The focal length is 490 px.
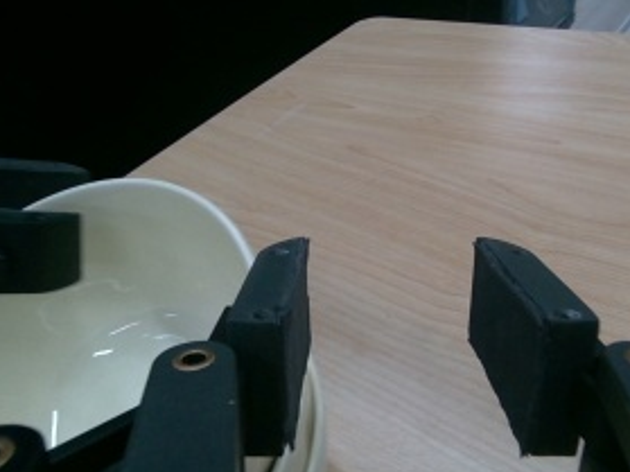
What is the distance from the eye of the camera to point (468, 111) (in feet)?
1.260

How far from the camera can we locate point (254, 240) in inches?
12.85

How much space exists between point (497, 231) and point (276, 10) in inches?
38.82

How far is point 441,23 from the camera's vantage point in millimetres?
530

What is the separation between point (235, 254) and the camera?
15.9cm

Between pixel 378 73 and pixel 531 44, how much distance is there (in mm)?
146

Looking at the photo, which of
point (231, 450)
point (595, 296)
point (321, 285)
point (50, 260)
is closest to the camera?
point (231, 450)

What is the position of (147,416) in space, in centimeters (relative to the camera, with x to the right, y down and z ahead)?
(-1.9, 2.1, 5.8)

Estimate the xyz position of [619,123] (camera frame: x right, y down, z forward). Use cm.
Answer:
(21.3, -7.9, 32.9)

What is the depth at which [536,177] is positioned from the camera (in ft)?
1.006

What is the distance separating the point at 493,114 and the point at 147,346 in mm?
307

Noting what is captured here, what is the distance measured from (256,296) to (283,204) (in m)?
0.273

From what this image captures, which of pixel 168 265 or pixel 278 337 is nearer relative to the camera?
pixel 278 337

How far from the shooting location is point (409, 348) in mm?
235

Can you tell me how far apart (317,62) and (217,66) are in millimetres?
544

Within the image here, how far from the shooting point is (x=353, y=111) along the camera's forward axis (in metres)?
0.427

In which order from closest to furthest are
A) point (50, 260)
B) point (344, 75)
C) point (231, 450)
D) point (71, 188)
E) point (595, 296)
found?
1. point (231, 450)
2. point (50, 260)
3. point (71, 188)
4. point (595, 296)
5. point (344, 75)

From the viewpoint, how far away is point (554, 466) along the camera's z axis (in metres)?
0.179

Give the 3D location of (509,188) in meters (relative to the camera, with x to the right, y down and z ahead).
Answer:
(0.123, -0.030, 0.304)

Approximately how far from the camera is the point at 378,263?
0.284m

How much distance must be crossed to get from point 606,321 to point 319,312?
0.142 metres

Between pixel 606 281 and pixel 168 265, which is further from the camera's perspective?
pixel 606 281

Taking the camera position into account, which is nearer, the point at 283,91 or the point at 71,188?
the point at 71,188
